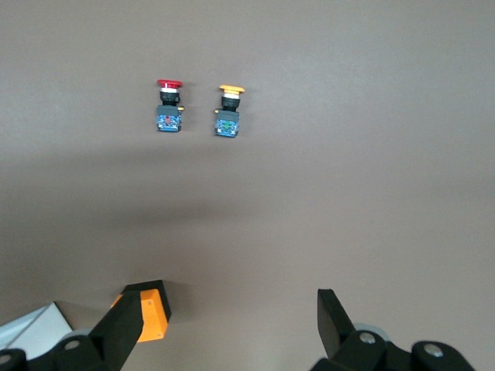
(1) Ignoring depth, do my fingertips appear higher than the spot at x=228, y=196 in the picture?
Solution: Nope
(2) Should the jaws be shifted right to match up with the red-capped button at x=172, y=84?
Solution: Nope
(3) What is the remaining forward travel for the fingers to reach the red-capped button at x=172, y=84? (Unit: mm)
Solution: ~308 millimetres
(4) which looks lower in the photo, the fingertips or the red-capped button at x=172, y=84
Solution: The fingertips
